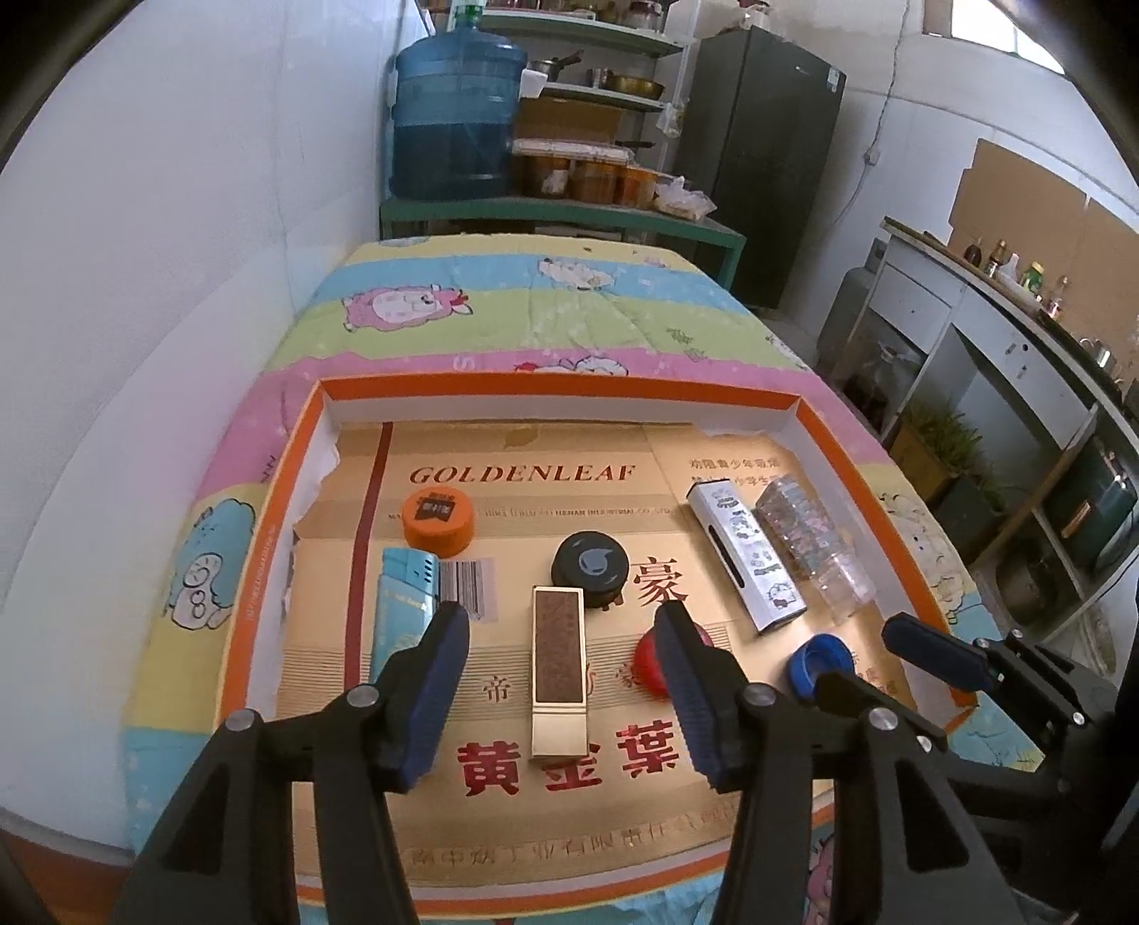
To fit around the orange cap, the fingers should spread 1.1 in.
